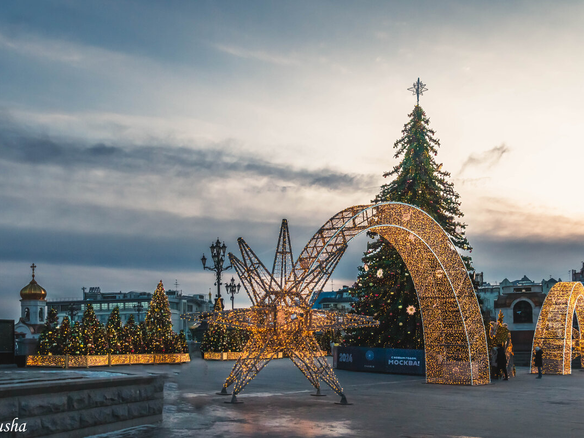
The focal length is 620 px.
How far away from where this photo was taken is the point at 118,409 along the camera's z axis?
11.0 m

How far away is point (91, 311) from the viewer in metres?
34.7

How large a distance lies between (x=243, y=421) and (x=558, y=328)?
24.2 metres

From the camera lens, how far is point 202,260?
31177 millimetres

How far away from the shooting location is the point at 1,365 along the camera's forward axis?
1023 inches

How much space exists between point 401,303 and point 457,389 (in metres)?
12.4

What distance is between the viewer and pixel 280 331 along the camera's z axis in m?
16.2

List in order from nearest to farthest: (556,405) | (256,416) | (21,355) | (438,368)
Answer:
(256,416), (556,405), (438,368), (21,355)

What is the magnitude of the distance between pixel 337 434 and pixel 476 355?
1250cm

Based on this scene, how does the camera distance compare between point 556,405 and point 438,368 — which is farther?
point 438,368

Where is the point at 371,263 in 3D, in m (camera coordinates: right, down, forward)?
(4.52, 2.52, 34.88)

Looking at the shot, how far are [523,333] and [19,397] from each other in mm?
55021

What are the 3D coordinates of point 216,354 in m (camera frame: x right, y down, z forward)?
(-5.10, 9.14, 41.51)

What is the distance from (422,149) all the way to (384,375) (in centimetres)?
1398

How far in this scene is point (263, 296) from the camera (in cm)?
1626

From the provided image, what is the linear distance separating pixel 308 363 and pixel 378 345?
708 inches

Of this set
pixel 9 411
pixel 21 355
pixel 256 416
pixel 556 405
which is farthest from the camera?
pixel 21 355

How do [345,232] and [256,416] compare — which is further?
[345,232]

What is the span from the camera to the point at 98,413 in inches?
414

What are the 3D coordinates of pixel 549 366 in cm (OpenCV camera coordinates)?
(1319, 757, 3133)

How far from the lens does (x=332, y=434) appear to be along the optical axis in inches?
427

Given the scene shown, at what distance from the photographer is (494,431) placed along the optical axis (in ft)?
38.4

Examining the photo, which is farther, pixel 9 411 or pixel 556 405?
pixel 556 405
